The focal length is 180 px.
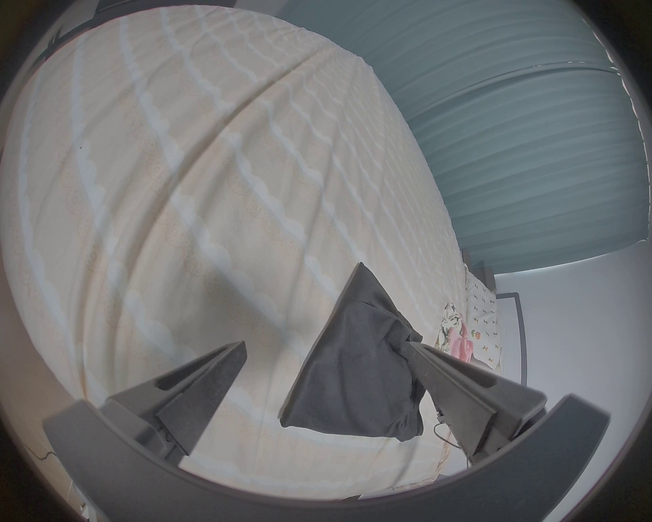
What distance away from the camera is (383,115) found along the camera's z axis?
0.509 metres

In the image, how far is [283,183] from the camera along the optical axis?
185 mm

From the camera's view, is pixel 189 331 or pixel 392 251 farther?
pixel 392 251

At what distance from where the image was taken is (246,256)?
0.484 ft

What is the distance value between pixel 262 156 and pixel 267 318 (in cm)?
16.9

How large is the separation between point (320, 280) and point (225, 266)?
0.346 feet

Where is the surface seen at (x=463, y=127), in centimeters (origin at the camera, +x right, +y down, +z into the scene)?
(98.1, -94.3, 84.3)

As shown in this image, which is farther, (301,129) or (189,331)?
(301,129)

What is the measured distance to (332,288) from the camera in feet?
0.702

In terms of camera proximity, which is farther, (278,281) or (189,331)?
(278,281)

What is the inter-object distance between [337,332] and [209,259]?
0.145 metres

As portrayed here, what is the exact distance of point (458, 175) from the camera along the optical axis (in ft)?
3.558

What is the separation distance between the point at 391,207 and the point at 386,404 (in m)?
0.380

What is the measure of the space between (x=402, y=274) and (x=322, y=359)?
25.5 centimetres

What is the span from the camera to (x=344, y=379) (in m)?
0.184

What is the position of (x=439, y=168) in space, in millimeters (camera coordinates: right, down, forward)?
(906, -727, 1135)

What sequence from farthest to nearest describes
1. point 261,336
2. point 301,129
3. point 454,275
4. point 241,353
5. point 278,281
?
point 454,275 > point 301,129 > point 278,281 > point 261,336 > point 241,353

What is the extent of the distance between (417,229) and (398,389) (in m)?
0.404

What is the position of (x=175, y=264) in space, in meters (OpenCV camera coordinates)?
(-0.109, 0.002, 0.104)

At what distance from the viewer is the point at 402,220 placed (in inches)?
15.80

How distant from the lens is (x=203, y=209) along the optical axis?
0.408 feet

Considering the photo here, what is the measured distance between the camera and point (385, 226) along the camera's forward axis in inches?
13.09

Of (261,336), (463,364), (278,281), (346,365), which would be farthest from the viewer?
(346,365)
